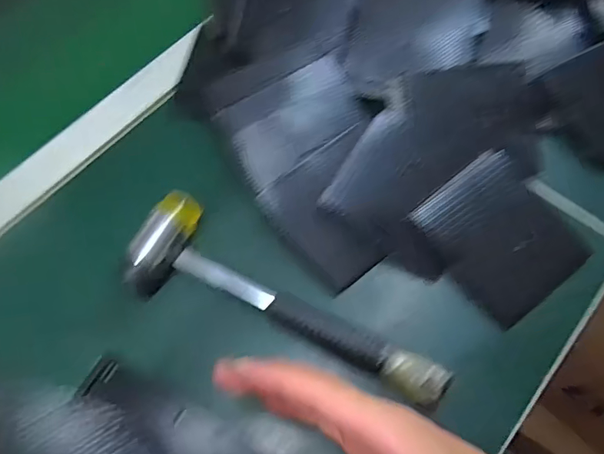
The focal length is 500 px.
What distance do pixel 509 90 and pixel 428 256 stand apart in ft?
0.585

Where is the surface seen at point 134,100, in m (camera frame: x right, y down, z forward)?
(-0.156, -0.118, 0.469)

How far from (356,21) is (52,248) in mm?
341

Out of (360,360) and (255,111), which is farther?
(255,111)

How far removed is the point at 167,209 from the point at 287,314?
12.4cm

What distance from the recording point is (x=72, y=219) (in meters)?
0.413

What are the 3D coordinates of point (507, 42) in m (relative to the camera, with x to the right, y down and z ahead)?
(0.190, -0.170, 0.466)

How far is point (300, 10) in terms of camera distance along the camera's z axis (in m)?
0.497

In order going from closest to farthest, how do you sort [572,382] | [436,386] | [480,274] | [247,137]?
[436,386] < [480,274] < [247,137] < [572,382]

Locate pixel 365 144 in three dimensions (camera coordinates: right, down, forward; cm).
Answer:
(5.3, -6.9, 41.9)

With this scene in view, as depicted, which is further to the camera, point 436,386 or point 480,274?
point 480,274

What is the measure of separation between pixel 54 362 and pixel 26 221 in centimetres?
11.6

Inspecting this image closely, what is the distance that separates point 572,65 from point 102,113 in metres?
0.431

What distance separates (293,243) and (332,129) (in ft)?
0.349

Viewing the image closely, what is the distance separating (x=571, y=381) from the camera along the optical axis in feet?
2.356

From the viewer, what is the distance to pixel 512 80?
0.454 metres

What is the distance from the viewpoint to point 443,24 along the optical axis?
461 millimetres

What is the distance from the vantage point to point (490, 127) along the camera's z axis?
0.436 m

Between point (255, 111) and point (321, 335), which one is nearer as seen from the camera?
point (321, 335)

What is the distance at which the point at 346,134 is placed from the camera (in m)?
0.427

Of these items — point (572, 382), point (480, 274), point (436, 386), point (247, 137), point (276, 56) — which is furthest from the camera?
point (572, 382)

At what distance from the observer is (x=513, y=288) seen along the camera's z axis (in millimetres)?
388

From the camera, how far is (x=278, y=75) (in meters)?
0.463
